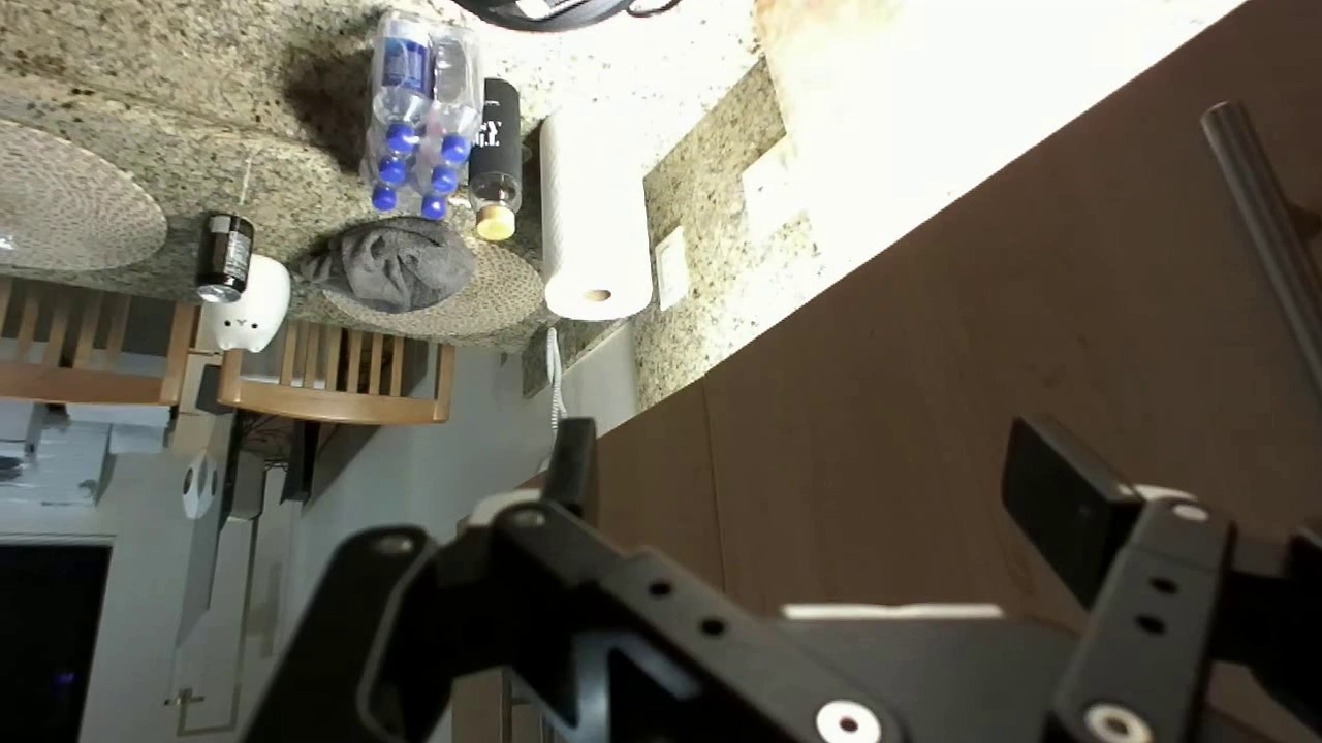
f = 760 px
How long is the paper towel roll @ [594, 217] please? Answer: Roughly 32.2 centimetres at its longest.
I need the width of the paper towel roll @ [594, 217]. Answer: Probably around 15.5 centimetres.
How much distance separates the camera from the handle @ [1265, 227]? Answer: 28.2 centimetres from the camera.
